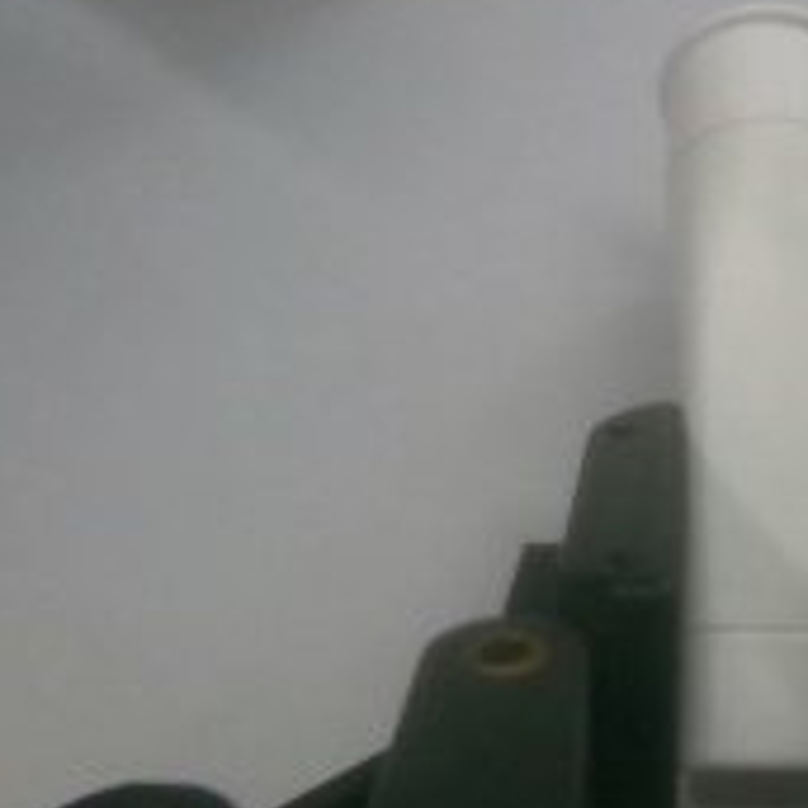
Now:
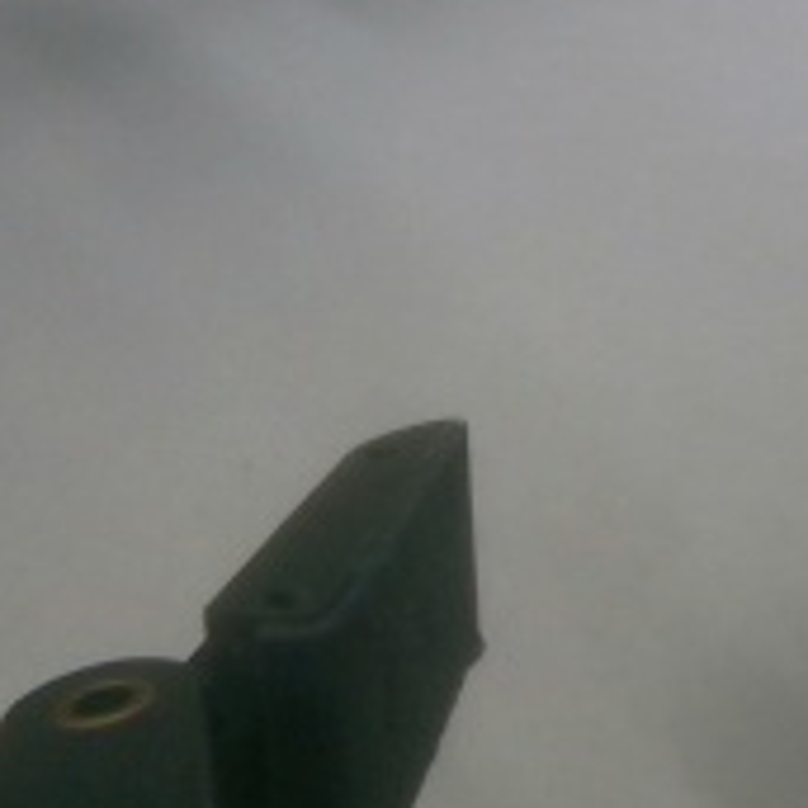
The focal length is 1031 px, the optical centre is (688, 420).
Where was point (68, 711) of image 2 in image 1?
on the gripper
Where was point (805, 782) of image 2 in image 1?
out of view
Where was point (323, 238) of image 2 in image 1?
[278, 524]
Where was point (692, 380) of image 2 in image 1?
out of view
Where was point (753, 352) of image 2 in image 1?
out of view
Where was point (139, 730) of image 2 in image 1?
on the gripper
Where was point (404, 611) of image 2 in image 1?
on the gripper
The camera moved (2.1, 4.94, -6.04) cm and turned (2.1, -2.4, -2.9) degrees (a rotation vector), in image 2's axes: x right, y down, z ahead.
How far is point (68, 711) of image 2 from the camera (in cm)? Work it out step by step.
Same point in image 1: it moves with the camera, so can't triangulate
Estimated depth: about 6.4 cm
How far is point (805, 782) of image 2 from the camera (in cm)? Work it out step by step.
Same point in image 1: out of view, so can't triangulate
Estimated depth: about 12.5 cm
